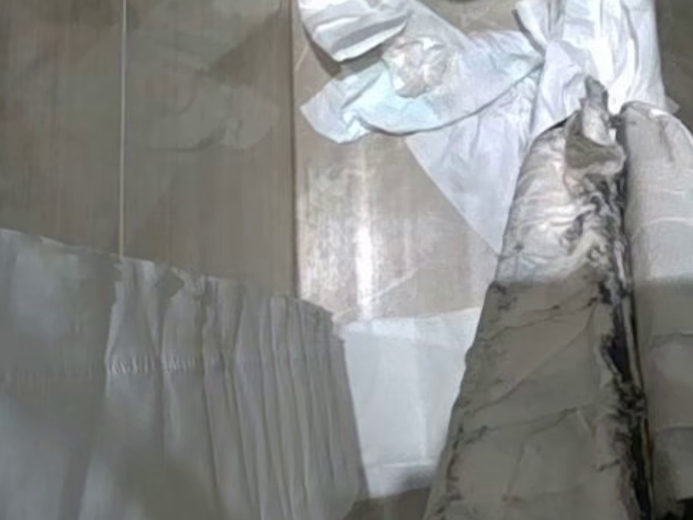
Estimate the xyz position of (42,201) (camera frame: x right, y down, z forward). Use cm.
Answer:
(-10.1, -2.1, 34.3)

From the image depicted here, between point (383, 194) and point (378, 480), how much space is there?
0.191 metres

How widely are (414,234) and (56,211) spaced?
1.076 feet

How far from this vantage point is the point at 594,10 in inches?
24.60

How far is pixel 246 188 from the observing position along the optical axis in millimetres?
551

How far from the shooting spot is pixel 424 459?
610 mm

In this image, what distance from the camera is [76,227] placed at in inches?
14.30

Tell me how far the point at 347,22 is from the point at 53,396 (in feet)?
1.272

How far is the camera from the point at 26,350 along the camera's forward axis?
32.4 cm

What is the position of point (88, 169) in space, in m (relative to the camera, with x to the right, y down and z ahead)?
(-0.094, -0.035, 0.374)

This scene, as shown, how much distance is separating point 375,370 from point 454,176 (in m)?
0.144

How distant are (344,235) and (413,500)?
0.599 ft

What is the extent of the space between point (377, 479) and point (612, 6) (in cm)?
35.9

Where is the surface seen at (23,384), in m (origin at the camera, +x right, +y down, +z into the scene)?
(-0.098, 0.038, 0.319)

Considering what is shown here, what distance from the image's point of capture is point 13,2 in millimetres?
326

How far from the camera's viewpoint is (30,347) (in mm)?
326

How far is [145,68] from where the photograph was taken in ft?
1.381

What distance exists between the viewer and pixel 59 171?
1.158 ft
